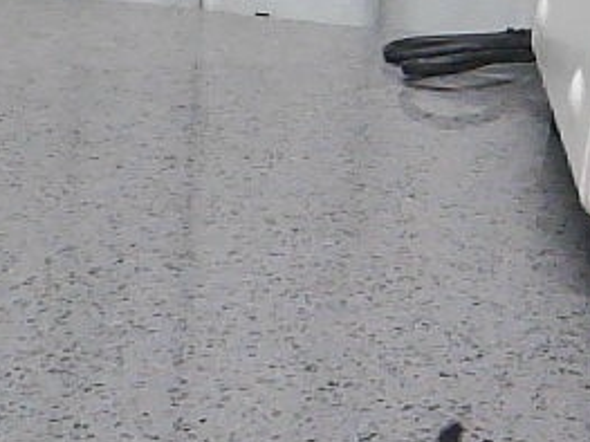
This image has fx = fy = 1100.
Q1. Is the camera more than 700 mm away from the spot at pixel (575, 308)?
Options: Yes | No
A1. No

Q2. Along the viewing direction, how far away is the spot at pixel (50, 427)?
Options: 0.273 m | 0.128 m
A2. 0.273 m

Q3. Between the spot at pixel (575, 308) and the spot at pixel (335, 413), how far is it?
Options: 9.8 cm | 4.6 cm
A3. 9.8 cm

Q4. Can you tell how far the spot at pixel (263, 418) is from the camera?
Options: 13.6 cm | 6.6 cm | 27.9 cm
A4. 27.9 cm

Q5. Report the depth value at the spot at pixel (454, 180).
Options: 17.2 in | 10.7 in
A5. 17.2 in

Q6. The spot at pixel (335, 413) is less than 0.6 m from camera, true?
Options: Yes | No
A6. Yes

